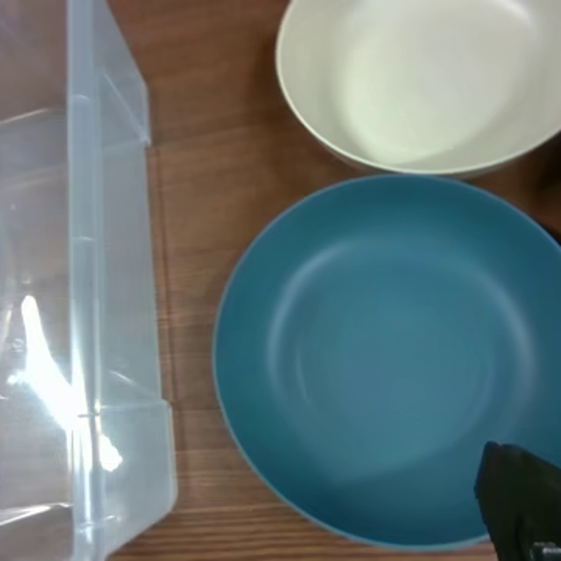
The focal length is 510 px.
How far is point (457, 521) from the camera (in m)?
0.259
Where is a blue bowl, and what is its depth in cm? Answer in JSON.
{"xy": [407, 349], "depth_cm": 31.1}
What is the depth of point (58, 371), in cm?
36.2
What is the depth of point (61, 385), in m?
0.358
